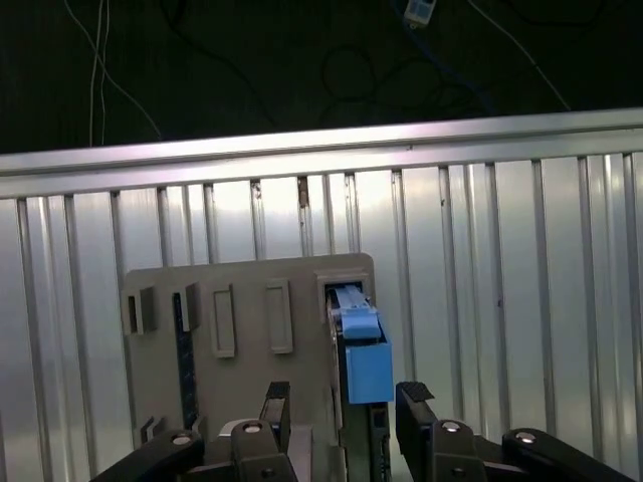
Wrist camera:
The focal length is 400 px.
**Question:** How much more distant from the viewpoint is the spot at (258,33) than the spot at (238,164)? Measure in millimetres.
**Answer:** about 801 millimeters

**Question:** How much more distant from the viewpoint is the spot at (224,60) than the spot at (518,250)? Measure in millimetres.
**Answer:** about 804 millimeters

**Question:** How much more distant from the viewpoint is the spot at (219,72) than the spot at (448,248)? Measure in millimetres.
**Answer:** about 804 millimeters

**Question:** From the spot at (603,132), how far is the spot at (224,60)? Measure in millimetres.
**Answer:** about 1051 millimeters

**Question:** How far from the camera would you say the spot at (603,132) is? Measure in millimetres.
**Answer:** about 334 millimeters

